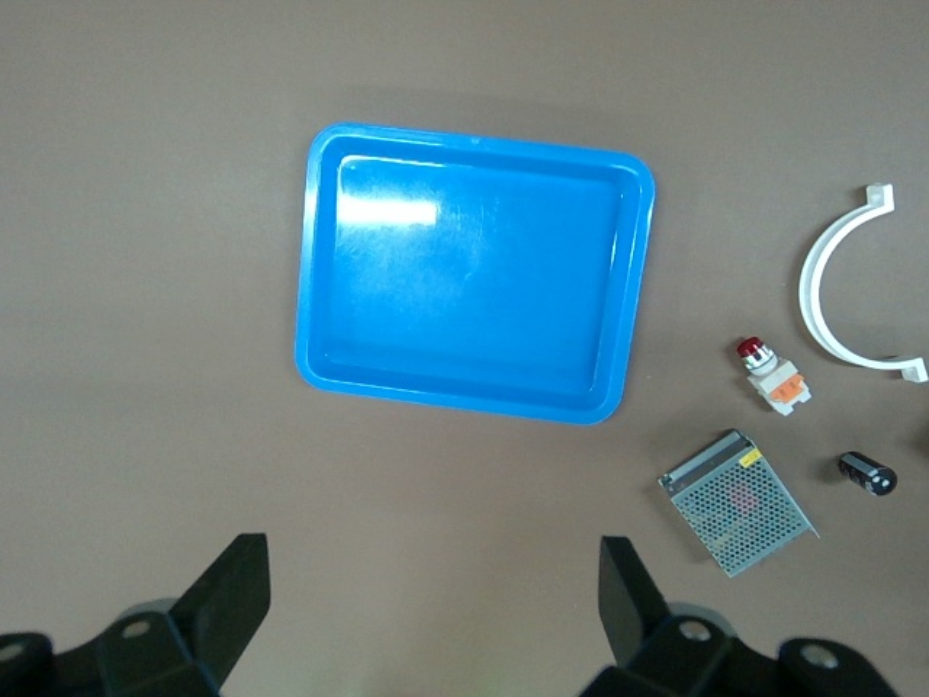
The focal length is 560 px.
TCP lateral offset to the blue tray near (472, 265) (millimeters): 13 right
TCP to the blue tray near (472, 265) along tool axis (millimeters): 423
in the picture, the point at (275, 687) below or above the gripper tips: below
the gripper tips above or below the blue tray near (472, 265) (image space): below
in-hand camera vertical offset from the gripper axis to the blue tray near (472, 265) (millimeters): 117 up
